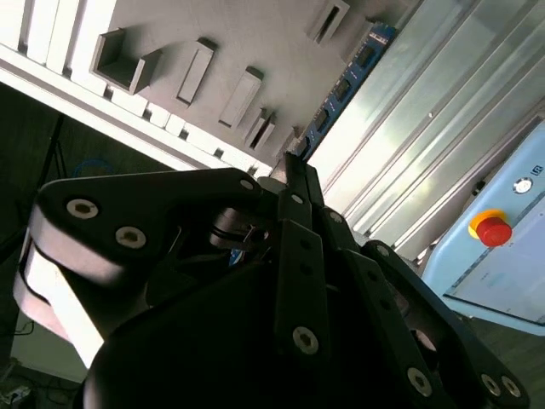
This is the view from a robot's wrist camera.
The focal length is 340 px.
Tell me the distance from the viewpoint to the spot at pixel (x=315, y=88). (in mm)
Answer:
Around 307 mm.
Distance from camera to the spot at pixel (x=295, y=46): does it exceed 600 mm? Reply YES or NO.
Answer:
NO
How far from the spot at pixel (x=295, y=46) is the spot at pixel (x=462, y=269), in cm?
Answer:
~29.8 cm
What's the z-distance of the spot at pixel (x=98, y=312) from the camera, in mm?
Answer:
Somewhere near 69 mm.
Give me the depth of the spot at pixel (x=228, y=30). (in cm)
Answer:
28.3 cm or so.
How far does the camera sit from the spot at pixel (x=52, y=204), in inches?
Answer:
2.8 in or so.
